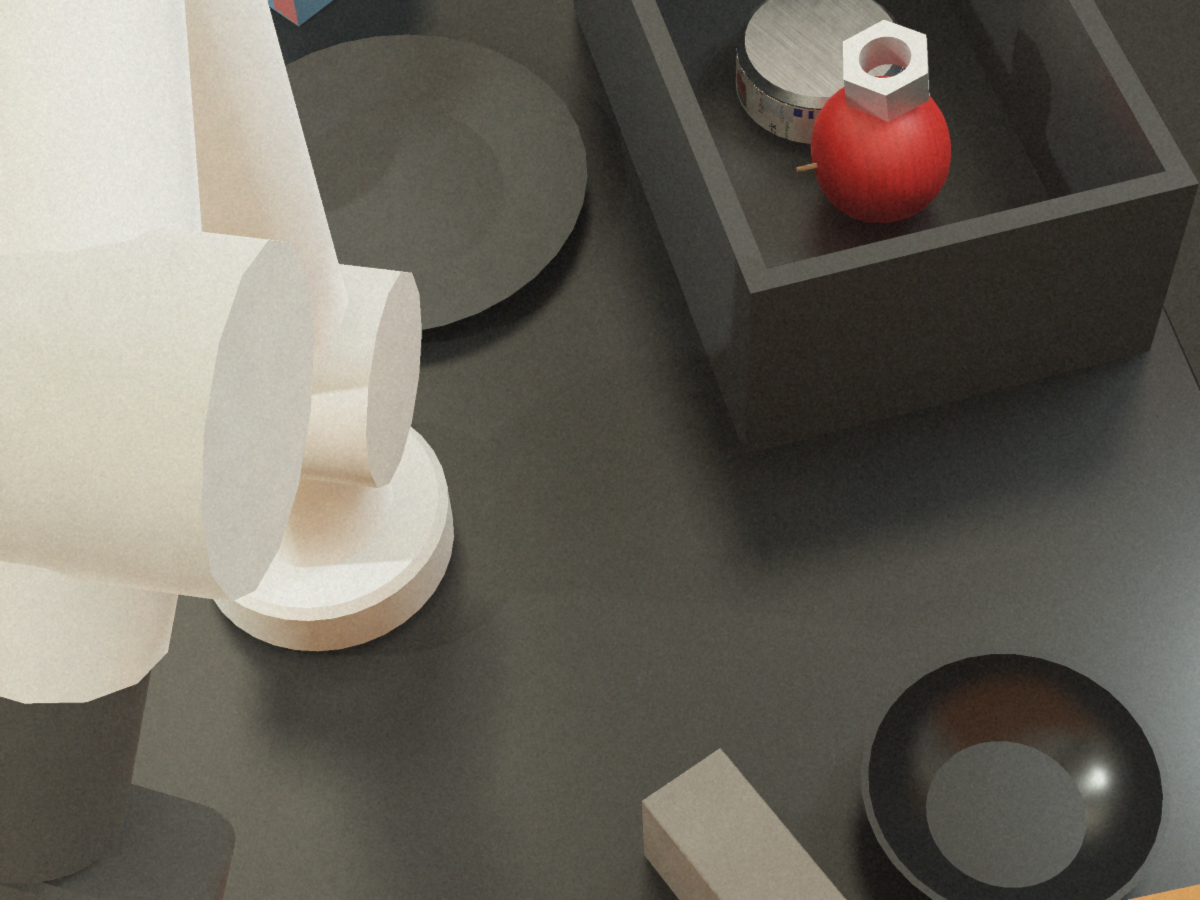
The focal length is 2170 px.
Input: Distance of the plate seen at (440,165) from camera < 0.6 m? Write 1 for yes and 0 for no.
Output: 0
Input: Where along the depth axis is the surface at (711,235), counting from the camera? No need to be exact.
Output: 0.95 m.
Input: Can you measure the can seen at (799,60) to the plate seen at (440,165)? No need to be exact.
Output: 0.19 m.
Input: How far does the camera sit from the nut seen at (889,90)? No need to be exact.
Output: 1.00 m.
